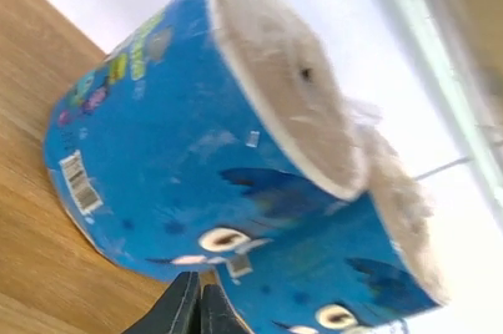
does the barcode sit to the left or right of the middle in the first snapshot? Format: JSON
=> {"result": "left"}
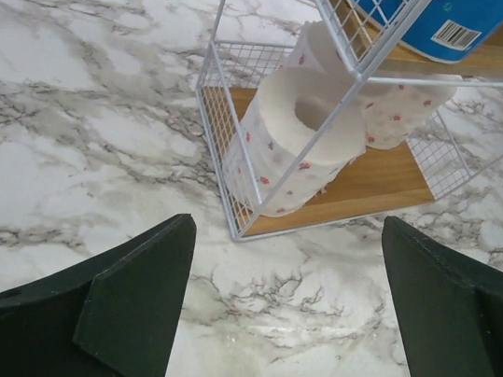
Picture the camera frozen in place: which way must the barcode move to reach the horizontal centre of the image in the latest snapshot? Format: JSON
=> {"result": "left"}
